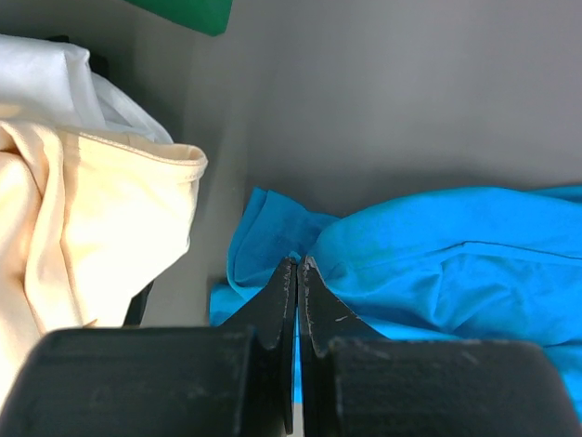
(1) Estimate the distance from the camera to the surface at (306, 174).
[1] 0.267 metres
[2] 0.435 metres
Solution: [1]
(2) How far apart are the surface at (92, 235) and the surface at (293, 133) in real space, point to point?
[1] 0.033 metres
[2] 0.070 metres
[3] 0.146 metres
[4] 0.016 metres
Solution: [3]
(3) Need depth of the surface at (443, 216) from the camera.
[1] 0.133 metres
[2] 0.254 metres
Solution: [2]
